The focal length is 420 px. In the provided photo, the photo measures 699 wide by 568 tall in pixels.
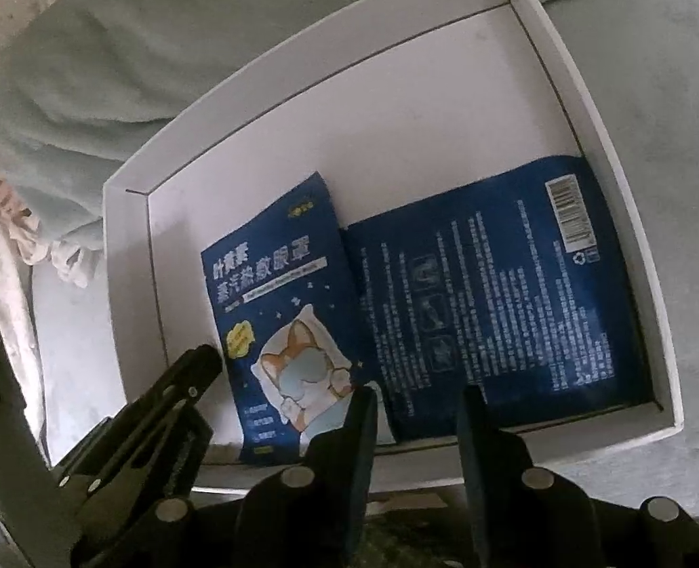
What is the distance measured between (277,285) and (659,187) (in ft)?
0.581

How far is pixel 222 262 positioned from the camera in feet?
0.750

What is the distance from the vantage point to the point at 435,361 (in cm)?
16.2

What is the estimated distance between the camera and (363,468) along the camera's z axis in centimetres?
9.0

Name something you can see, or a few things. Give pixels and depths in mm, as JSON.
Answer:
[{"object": "shallow white box", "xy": [417, 97], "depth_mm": 180}, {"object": "barcode", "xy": [570, 213], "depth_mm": 141}, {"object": "pale green blanket", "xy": [215, 18], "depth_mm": 181}]

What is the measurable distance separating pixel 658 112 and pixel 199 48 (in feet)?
0.755

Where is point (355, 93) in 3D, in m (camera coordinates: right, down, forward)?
(0.001, -0.096, 0.196)

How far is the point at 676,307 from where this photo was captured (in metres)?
0.121

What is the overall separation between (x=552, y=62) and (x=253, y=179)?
0.531 ft

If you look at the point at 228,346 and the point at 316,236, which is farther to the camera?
the point at 228,346

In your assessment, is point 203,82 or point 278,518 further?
point 203,82

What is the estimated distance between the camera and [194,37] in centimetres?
19.0

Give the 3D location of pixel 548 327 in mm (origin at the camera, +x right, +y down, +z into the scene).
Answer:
(73, 16, 142)

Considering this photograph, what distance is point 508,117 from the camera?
159 millimetres

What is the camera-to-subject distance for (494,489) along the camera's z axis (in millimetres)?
75

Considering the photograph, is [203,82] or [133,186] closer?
[203,82]

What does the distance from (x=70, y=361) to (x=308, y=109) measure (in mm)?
379

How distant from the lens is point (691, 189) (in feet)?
0.398
